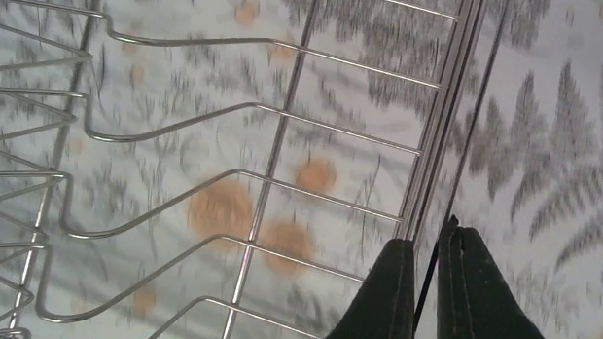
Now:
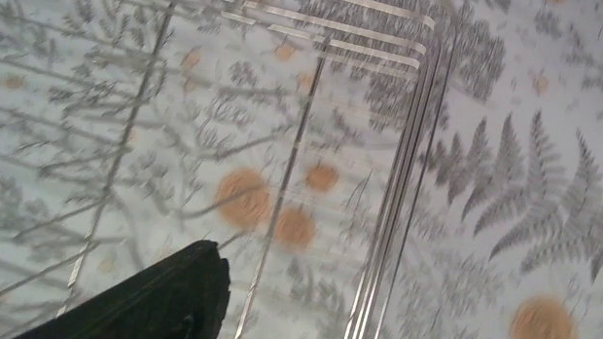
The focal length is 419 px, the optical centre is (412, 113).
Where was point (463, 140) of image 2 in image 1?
[502, 107]
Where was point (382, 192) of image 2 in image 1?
[400, 190]
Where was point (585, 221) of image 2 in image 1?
out of view
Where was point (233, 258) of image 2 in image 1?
[220, 290]
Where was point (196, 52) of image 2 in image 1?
[138, 29]
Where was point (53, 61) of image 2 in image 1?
out of view
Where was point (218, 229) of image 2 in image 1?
[197, 253]
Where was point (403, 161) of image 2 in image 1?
[420, 145]
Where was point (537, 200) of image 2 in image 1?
out of view
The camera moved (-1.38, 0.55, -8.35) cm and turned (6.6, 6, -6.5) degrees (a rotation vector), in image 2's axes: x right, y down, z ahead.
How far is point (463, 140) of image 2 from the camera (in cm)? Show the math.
Same point in image 1: (502, 107)
Lens distortion: small
With the camera's turn undone = (502, 107) rotated by (-6.6, -6, 6.5) degrees = (455, 163)
Disparity in y = 163 - 140 = 23 px
Pixels from centre = 163 - 113 = 50 px
Depth = (focal length * move down - pixels from centre * move ahead) / disparity = (419 * 0.55 - 50 * (-8.35)) / 23 = (230.45 - (-417.5)) / 23 = 647.95 / 23 = 28.2 cm
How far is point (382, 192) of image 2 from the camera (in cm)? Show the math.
Same point in image 1: (400, 190)
Lens distortion: small
With the camera's turn undone = (400, 190) rotated by (-6.6, -6, 6.5) degrees = (343, 238)
Disparity in y = 238 - 192 = 46 px
Pixels from centre = 238 - 113 = 125 px
Depth = (focal length * move down - pixels from centre * move ahead) / disparity = (419 * 0.55 - 125 * (-8.35)) / 46 = (230.45 - (-1043.75)) / 46 = 1274.2 / 46 = 27.7 cm
